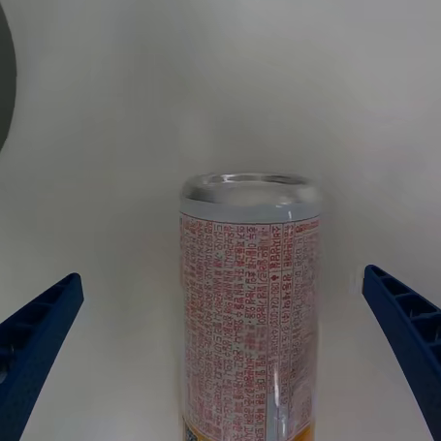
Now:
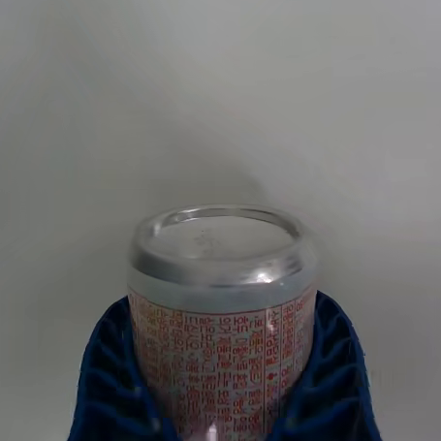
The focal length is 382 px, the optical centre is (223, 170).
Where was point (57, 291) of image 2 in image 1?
[144, 232]
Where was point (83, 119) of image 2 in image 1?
[174, 90]
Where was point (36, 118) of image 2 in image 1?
[136, 88]
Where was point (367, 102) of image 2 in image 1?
[424, 82]
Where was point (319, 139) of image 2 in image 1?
[376, 114]
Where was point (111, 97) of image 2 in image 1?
[198, 72]
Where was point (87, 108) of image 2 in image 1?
[178, 80]
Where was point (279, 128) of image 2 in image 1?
[341, 103]
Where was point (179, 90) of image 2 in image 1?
[255, 68]
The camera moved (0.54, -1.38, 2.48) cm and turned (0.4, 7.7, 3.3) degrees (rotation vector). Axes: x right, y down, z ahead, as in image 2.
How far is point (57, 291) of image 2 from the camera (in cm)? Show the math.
In image 1: (144, 232)
Lens distortion: small
Without the rotation = (144, 232) rotated by (-0.4, -7.7, -3.3) degrees = (92, 243)
Shift in y = 243 - 291 = -48 px
Pixels from centre = 243 - 170 = 73 px
Depth = (focal length * move down - pixels from centre * move ahead) / shift = (382 * (-1.38) - 73 * 2.48) / (-48) = (-527.16 - 181.04) / (-48) = -708.2 / (-48) = 14.8 cm
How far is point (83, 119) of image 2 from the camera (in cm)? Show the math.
In image 1: (174, 90)
Lens distortion: small
Without the rotation = (174, 90) rotated by (-0.4, -7.7, -3.3) degrees = (116, 95)
Shift in x = 116 - 83 = 33 px
Pixels from centre = 116 - 223 = -107 px
Depth = (focal length * move right - pixels from centre * move ahead) / shift = (382 * 0.54 - (-107) * 2.48) / 33 = (206.28 - (-265.36)) / 33 = 471.64 / 33 = 14.3 cm
